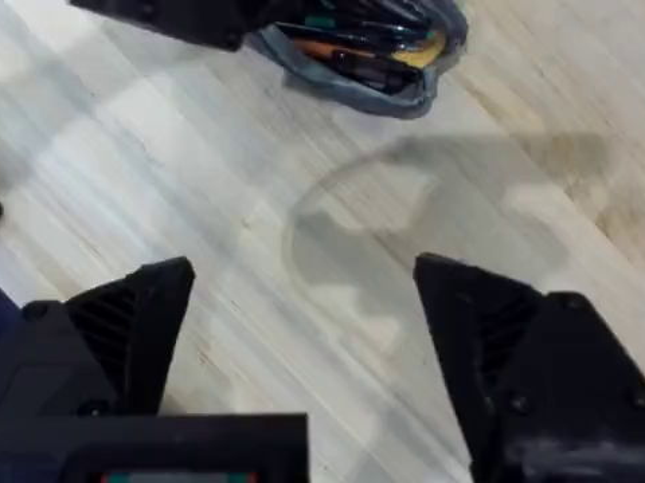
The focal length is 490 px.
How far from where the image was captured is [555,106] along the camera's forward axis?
15.29 inches

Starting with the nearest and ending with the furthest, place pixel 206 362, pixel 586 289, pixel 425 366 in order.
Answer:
pixel 586 289, pixel 425 366, pixel 206 362

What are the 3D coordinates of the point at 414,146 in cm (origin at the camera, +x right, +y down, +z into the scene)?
(7.6, -7.8, 40.9)

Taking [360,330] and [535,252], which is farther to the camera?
[360,330]

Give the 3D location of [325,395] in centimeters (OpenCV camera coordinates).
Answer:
(0.3, 14.5, 46.7)

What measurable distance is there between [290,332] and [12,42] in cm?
37.0

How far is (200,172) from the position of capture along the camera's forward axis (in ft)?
1.437

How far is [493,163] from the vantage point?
40.3 centimetres

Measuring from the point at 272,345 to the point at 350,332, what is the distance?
0.247 ft

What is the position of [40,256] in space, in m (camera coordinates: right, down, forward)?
(-0.280, 0.015, 0.477)

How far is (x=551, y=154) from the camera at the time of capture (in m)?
0.396

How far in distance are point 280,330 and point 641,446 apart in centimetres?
38.0

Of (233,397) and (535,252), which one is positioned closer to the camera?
(535,252)

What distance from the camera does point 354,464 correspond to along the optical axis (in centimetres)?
47.8

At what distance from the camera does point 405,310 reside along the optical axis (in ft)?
1.442

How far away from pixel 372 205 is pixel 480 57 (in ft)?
0.472

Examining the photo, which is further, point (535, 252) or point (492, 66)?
point (535, 252)

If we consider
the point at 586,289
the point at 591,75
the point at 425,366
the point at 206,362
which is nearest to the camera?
the point at 591,75

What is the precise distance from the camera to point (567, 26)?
37.6 centimetres

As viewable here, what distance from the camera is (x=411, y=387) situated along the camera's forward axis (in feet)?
1.488

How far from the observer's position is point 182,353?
0.478 metres

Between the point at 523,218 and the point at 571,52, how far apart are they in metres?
0.130

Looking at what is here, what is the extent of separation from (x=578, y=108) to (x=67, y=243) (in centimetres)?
46.6
